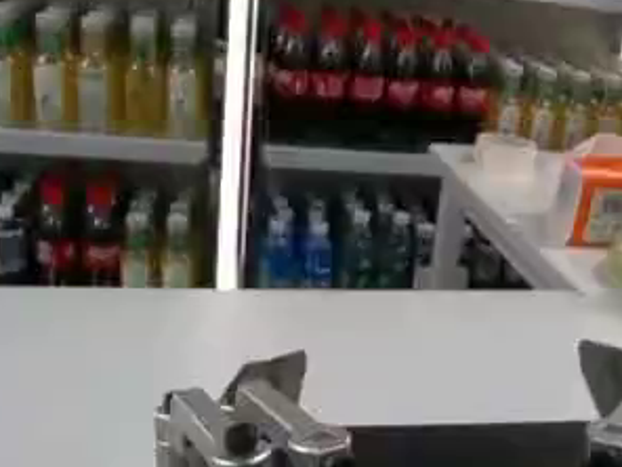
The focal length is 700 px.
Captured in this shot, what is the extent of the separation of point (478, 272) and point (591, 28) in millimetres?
724

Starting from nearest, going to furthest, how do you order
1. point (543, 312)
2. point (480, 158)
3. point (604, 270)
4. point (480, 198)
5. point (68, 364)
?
point (68, 364) < point (543, 312) < point (604, 270) < point (480, 198) < point (480, 158)

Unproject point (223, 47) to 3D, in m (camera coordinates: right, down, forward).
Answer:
(-0.136, -0.299, 1.148)

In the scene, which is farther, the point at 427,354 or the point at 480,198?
the point at 480,198

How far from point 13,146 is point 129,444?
971 mm

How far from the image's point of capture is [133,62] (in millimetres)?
1263

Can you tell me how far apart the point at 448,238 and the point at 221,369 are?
0.795 metres

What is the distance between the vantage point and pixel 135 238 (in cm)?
134.4

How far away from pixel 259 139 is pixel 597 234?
0.651 metres

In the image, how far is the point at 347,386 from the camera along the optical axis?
0.471m

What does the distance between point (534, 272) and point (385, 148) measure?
61.5 cm

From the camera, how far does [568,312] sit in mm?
601

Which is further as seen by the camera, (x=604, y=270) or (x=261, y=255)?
(x=261, y=255)

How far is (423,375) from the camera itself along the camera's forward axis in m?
0.487

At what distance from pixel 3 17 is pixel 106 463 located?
1.042 metres

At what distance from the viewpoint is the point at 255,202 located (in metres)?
1.269

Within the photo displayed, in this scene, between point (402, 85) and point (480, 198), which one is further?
point (402, 85)

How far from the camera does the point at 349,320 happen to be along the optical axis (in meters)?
0.555

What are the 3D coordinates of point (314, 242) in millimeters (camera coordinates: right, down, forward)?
(10, 18, 1374)

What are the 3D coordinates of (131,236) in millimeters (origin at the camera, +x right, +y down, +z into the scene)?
(-320, 5, 1343)

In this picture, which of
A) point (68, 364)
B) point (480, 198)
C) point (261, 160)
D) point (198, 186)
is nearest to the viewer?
point (68, 364)

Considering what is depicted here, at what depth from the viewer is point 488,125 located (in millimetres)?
1369

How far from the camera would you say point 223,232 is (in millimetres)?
1250
